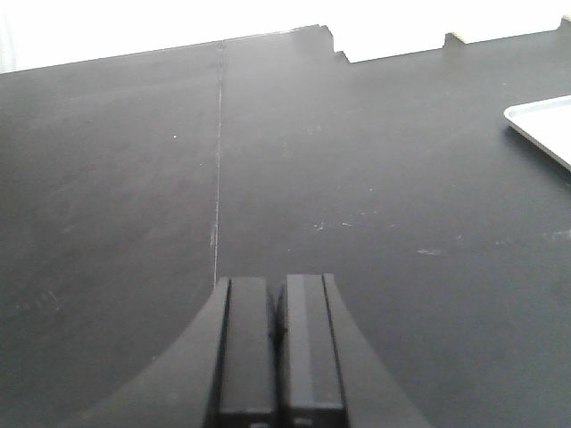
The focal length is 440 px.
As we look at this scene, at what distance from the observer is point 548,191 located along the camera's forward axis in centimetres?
33.2

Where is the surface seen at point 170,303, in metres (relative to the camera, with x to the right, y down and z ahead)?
(-0.068, 0.073, 0.290)

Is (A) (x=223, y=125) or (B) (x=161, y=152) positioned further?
(A) (x=223, y=125)

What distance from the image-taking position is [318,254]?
310 millimetres

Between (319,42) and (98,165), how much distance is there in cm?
39.8

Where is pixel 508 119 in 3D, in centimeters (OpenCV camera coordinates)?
(21.6, -6.8, 40.8)

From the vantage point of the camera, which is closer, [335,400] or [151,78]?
[335,400]

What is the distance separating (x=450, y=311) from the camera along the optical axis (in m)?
0.258

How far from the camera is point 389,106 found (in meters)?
0.480

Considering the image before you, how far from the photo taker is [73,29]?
29.02 inches

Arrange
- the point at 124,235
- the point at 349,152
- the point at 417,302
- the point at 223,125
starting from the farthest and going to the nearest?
the point at 223,125, the point at 349,152, the point at 124,235, the point at 417,302

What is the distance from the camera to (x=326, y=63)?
2.001 feet

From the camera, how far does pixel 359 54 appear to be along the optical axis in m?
0.590

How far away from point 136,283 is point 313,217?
139mm

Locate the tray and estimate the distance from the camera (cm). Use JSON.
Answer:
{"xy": [544, 125], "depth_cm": 40.0}

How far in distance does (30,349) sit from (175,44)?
0.608 meters

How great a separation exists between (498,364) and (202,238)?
211 mm

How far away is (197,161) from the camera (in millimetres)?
437
